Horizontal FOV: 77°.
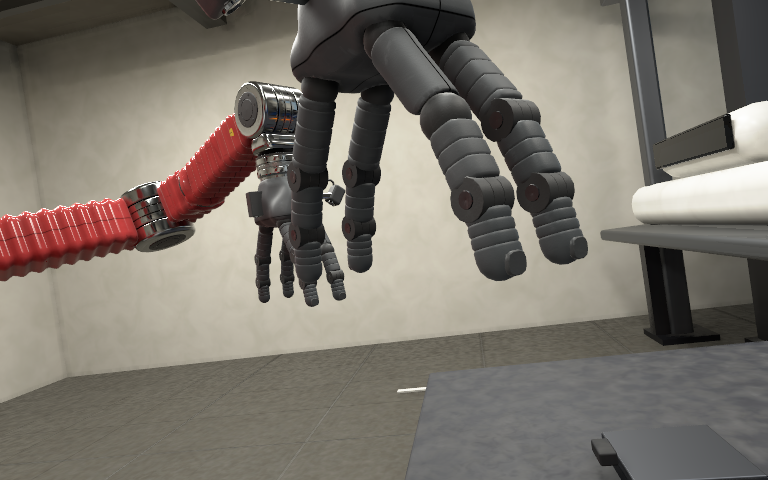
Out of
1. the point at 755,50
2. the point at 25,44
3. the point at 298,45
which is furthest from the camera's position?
the point at 25,44

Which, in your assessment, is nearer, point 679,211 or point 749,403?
point 749,403

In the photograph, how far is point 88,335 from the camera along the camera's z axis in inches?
249.70

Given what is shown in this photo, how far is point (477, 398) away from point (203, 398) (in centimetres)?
401.3

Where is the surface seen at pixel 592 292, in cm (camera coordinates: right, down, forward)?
(227.2, 57.2, 529.6)

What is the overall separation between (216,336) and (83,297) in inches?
75.22

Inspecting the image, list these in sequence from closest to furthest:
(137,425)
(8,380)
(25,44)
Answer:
(137,425)
(8,380)
(25,44)

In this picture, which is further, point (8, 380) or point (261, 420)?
point (8, 380)

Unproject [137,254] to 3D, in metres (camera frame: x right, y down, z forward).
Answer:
(-3.137, 0.185, 6.185)

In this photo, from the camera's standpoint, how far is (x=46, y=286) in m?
6.299

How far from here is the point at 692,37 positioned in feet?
16.554

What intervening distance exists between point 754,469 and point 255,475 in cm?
268.5

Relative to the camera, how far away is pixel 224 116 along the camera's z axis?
19.442 feet

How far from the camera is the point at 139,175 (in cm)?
614.2

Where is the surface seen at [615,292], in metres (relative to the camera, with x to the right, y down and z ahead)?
(2.504, 0.568, 5.257)

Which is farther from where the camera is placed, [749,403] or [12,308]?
[12,308]

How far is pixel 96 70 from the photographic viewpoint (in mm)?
6189

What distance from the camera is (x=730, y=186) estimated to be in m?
2.757

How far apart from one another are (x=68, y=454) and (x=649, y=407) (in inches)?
159.20

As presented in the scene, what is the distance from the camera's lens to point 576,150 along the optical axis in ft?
17.295

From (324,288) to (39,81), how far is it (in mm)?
4642

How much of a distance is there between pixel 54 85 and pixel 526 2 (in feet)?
19.481

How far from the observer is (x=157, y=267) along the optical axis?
6.145 meters
